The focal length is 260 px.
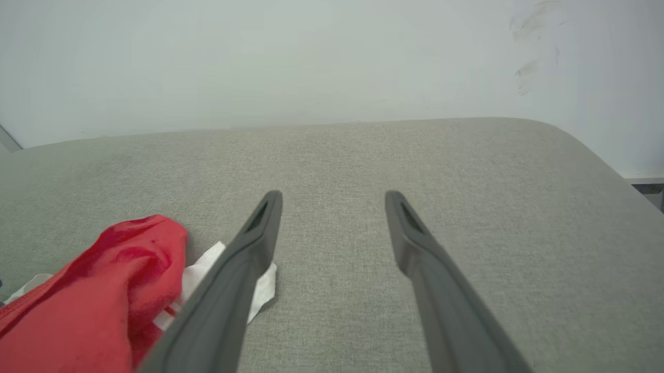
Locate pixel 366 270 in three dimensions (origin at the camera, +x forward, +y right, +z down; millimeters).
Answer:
(215, 29, 70)

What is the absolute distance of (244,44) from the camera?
51.7cm

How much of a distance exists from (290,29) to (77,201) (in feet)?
1.468

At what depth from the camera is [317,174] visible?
31.4 centimetres

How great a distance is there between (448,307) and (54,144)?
29.30 inches

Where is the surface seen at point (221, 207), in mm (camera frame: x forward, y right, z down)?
(283, -122, 23)

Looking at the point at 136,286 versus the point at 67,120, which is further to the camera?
the point at 67,120

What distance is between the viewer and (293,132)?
418mm

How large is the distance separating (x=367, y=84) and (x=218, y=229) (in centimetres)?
44.2

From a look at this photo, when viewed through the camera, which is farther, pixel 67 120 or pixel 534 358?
pixel 67 120

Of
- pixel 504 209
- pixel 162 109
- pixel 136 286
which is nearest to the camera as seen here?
pixel 136 286

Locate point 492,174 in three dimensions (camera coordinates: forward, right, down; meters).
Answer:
(0.298, 0.188, -0.015)

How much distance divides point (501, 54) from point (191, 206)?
611mm

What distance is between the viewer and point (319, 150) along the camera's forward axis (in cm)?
35.9

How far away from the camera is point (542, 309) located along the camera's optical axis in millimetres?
185

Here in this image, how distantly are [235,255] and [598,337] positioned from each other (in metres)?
0.247

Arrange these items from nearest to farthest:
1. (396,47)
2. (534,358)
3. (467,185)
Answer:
(534,358), (467,185), (396,47)

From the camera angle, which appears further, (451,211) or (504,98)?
(504,98)

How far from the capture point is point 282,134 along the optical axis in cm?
41.8

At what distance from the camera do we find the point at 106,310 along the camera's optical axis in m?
0.167

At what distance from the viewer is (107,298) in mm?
174

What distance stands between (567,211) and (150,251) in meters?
0.393

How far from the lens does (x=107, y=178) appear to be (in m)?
0.348
